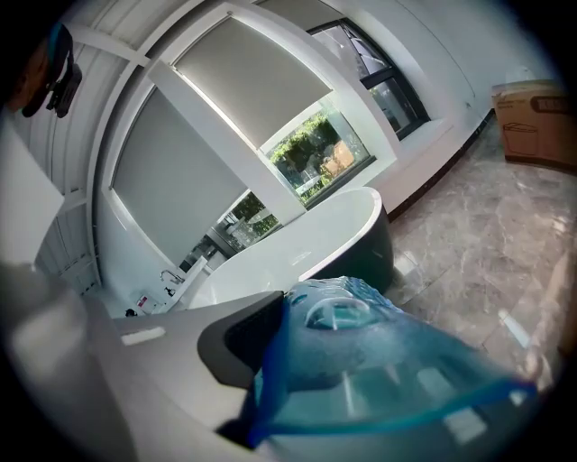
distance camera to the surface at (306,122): 1031 millimetres
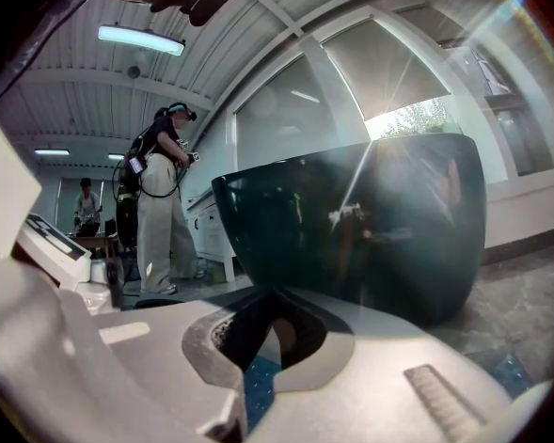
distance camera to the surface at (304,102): 1211 millimetres
